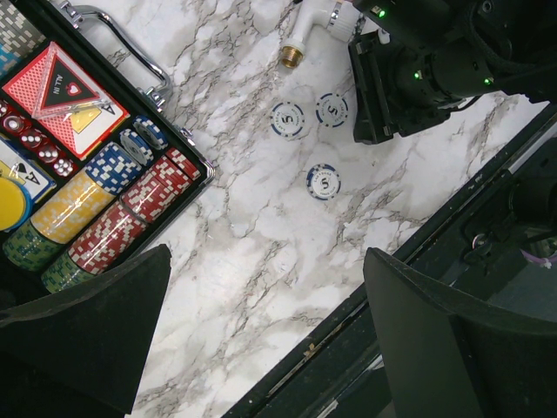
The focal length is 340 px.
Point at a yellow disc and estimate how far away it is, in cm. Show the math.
Pixel: (12, 198)
Edges: (13, 182), (13, 225)
Apparent size = 225 - 182 = 43 px
Actual size ≈ 4.0 cm
Depth = focal length × actual size / apparent size = 340 × 4.0 / 43 = 31.6 cm
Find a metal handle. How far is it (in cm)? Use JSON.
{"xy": [78, 15], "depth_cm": 32.0}
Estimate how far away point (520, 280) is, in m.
0.485
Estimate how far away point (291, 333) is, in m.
0.422
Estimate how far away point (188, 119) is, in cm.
37.5
